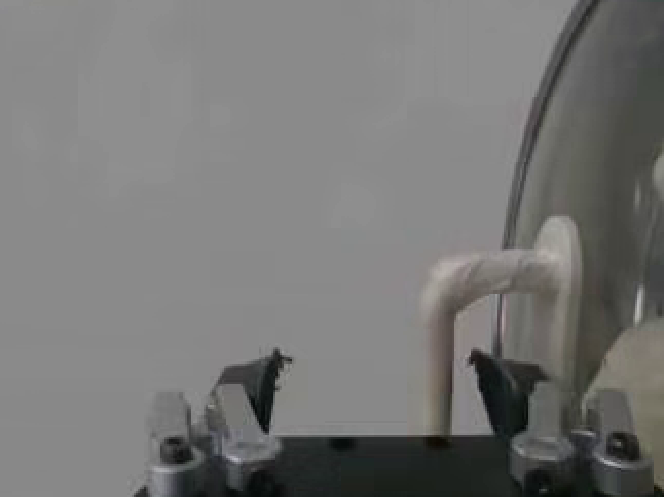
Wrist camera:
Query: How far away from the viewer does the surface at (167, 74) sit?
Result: 51.7cm
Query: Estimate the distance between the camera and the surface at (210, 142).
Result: 51.9cm
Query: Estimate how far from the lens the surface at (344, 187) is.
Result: 52.2cm
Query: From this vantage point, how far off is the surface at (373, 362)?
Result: 52.4cm
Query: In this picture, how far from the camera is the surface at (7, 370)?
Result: 51.8cm
